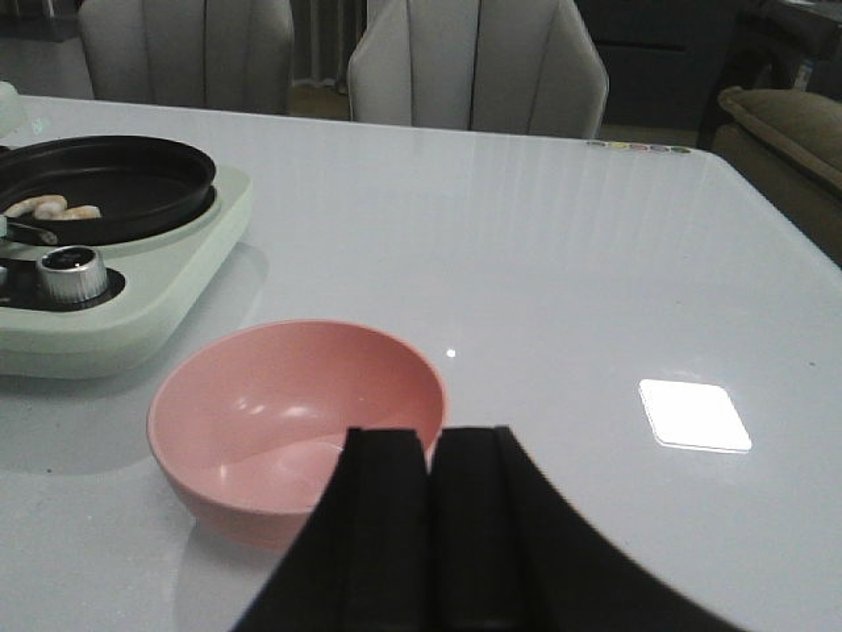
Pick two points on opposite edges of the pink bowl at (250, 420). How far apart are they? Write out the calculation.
Physical size ~ 12.9 cm
Edges: (176, 493), (401, 341)
Size in the image = sqrt((401 - 176)**2 + (493 - 341)**2) = 272 px
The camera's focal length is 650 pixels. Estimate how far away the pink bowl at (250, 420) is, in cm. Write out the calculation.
Distance from the camera = focal length * physical size / size in the image = 650 * 12.9 / 272 = 30.8 cm
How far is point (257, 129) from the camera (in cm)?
83.6
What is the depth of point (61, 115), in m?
0.825
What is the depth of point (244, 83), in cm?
153.9
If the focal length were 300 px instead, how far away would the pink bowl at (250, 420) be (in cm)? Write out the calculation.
Distance from the camera = focal length * physical size / size in the image = 300 * 12.9 / 272 = 14.2 cm
